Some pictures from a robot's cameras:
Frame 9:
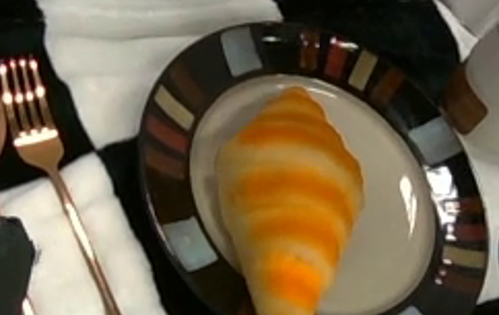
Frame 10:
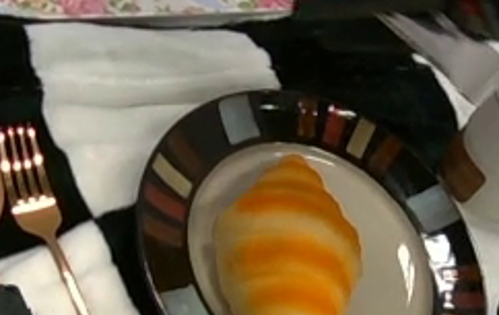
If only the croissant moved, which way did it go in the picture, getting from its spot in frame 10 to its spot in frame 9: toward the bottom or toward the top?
toward the top
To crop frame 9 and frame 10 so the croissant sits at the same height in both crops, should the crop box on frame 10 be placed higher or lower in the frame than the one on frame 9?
lower
